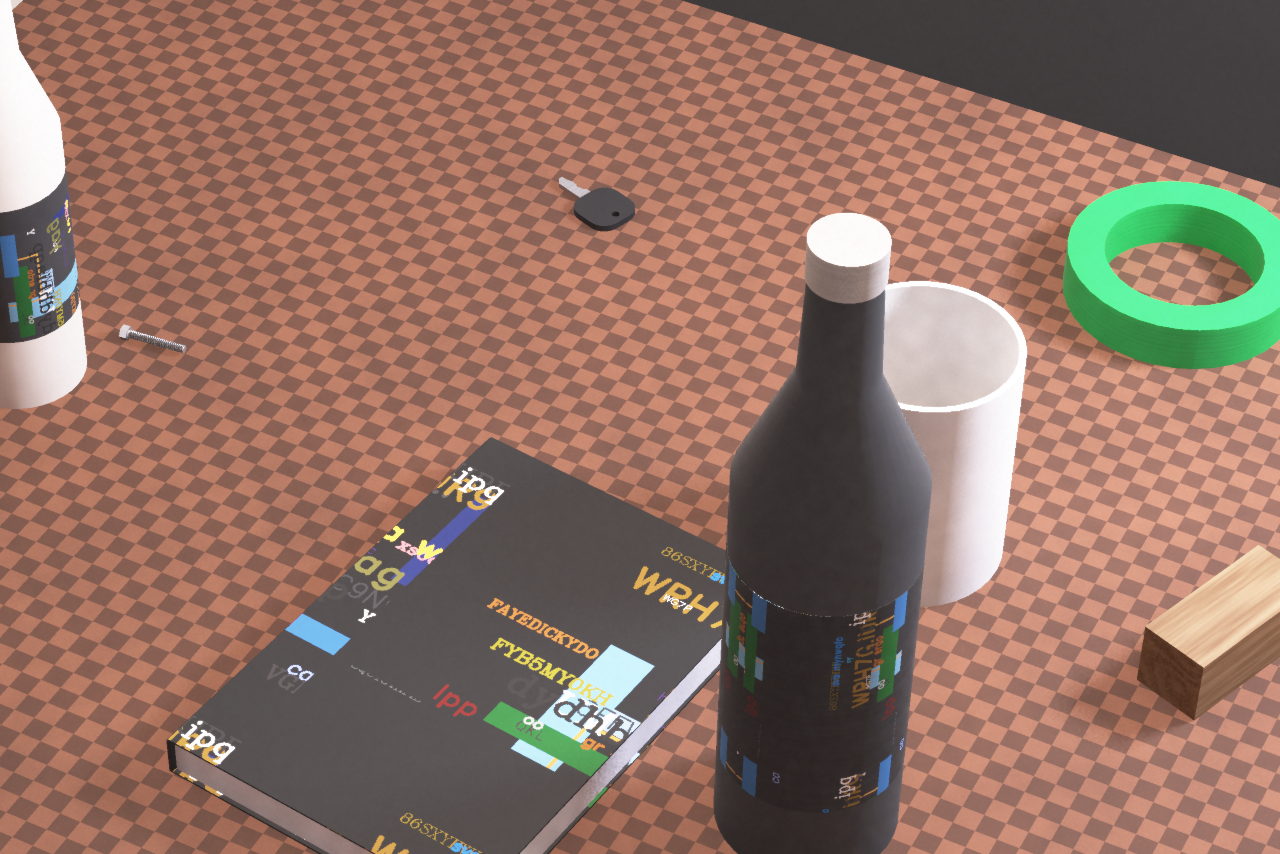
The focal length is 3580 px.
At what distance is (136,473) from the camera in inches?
63.37

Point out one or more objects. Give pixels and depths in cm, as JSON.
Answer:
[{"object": "book", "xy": [469, 672], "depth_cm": 149.5}, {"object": "bottle", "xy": [823, 577], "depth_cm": 132.7}]

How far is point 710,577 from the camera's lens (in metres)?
1.539

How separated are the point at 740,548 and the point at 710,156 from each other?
1.572 ft

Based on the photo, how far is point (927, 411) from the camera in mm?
1480

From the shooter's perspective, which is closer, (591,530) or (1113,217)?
(591,530)

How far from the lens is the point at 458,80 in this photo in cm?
183.1

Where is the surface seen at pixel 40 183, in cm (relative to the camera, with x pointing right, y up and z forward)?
(-26.2, 10.6, 156.4)

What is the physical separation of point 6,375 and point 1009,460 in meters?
0.457

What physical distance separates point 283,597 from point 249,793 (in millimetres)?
124

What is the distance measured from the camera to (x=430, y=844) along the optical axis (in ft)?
4.675

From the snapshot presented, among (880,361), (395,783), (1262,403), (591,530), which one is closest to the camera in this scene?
(880,361)

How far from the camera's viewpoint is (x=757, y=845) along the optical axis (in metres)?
1.437

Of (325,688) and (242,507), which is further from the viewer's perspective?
(242,507)

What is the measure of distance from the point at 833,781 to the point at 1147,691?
18.6 cm

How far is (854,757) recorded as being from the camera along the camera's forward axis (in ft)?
4.582

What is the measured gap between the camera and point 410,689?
58.55 inches

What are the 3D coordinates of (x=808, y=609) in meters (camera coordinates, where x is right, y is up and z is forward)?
(0.063, -0.068, 1.339)
